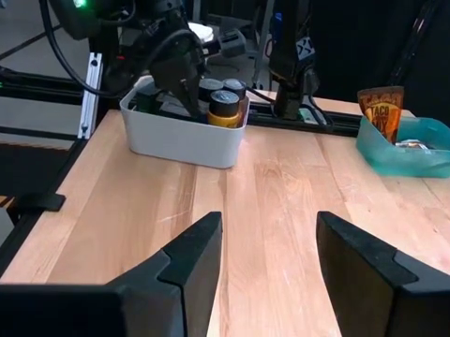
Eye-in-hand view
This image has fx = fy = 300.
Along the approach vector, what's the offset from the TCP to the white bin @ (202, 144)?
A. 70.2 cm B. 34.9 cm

B

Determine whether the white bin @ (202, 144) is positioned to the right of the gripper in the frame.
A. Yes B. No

B

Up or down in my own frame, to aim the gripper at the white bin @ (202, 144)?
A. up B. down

B

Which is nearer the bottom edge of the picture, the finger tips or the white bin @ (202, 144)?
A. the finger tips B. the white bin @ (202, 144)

A

